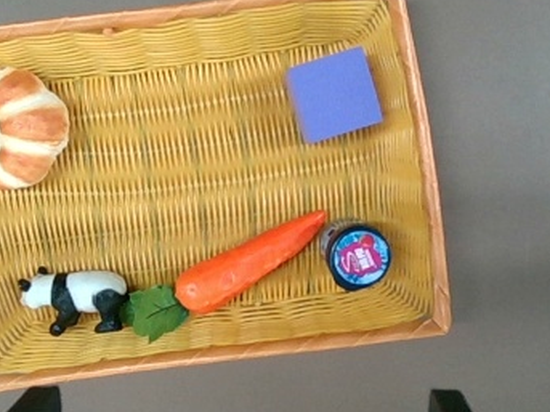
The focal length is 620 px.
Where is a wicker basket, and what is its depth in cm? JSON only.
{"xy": [185, 161], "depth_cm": 54.3}
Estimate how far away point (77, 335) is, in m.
0.53
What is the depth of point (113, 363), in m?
0.50
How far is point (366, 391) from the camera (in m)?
0.57
